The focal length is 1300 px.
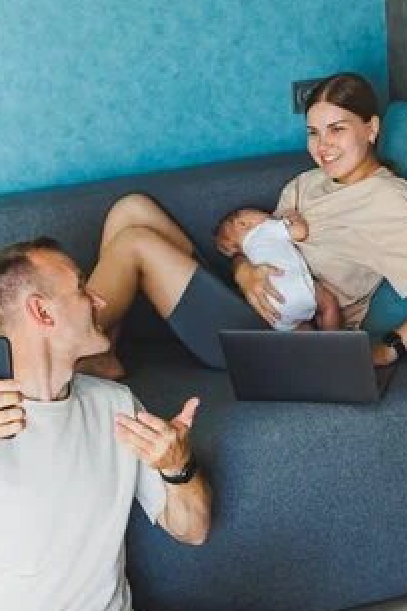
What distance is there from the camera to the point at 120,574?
82.9 inches

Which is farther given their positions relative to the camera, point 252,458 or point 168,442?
point 252,458

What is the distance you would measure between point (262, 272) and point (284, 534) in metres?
0.63

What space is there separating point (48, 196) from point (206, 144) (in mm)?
509

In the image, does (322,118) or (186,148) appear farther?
(186,148)

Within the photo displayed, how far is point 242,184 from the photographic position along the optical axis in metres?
3.09

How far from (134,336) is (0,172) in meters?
0.56

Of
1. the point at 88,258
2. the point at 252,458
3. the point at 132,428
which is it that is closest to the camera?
the point at 132,428

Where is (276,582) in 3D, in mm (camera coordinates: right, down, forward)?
(139, 526, 2458)

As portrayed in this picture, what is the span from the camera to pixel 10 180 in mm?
3238

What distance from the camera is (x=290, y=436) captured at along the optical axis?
2.42 metres

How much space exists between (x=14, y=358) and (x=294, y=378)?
24.9 inches

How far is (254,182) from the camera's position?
311 centimetres

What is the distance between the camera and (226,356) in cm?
249

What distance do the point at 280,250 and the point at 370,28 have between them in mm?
892

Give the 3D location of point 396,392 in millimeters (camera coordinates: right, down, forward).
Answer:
(372, 168, 2525)

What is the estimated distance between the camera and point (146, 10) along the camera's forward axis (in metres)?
3.25

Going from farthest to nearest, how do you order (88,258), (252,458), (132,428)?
(88,258), (252,458), (132,428)

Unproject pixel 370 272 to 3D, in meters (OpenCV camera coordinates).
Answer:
(0.35, -0.07, 2.77)

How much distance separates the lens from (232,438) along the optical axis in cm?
241

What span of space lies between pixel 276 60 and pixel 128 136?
1.42 feet

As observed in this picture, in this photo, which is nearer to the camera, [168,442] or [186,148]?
[168,442]

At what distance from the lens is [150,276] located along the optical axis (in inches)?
111
